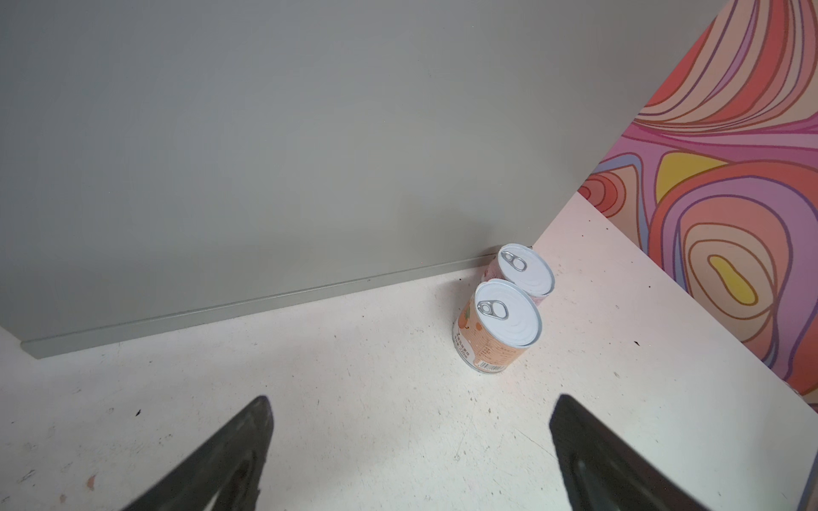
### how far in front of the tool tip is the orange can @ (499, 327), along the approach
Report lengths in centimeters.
approx. 15.5 centimeters

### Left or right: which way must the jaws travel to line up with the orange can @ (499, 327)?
right

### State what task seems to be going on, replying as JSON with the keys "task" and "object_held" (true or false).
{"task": "possibly approaching the cans to pick one up", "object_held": false}

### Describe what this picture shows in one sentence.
Two small cans with pull-tab lids, one with an orange label and one with a pinkish label, stand close together on a white, slightly dirty surface beside a plain grey panel and a colorful swirl-patterned panel, with two dark gripper fingers at the bottom edge.

